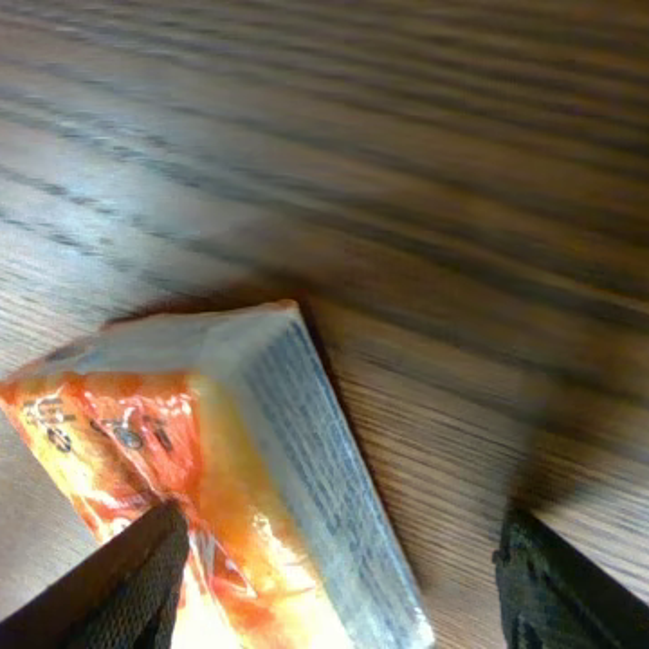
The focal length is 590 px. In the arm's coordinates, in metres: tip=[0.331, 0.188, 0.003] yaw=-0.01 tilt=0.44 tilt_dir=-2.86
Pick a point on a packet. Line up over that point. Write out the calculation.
Packet: at (177, 408)
Going straight down, the gripper lands at: (337, 537)
Error right in the picture ~ -0.019 m
Error up in the picture ~ 0.028 m
Picture right, in the arm's axes = (cos(yaw), sin(yaw)) = (cos(-0.01), sin(-0.01)) = (1.000, -0.010)
Picture up, in the arm's axes = (-sin(yaw), cos(yaw)) = (0.010, 1.000)
Move = error right * picture right + error up * picture up = -0.019 * (1.000, -0.010) + 0.028 * (0.010, 1.000) = (-0.019, 0.028) m
Goal = tip + move = (0.331, 0.188) + (-0.019, 0.028) = (0.312, 0.216) m
Length of the move = sqrt((-0.019)**2 + 0.028**2) = 0.034 m
Lined up already (within 0.02 m)? 0.034 >= 0.02, so no
